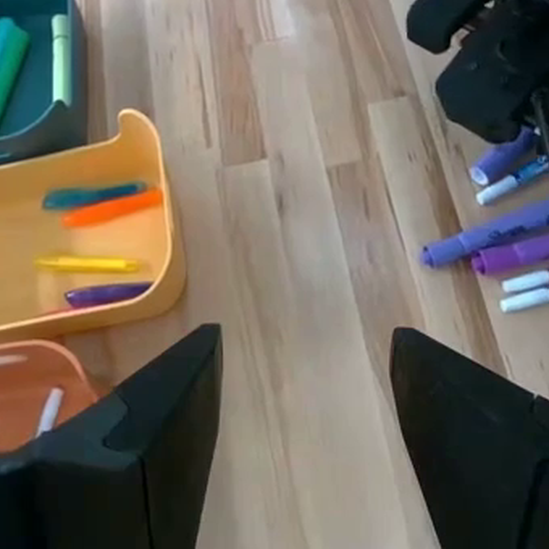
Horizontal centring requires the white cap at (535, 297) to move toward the left.
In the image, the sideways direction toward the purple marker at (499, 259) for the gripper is right.
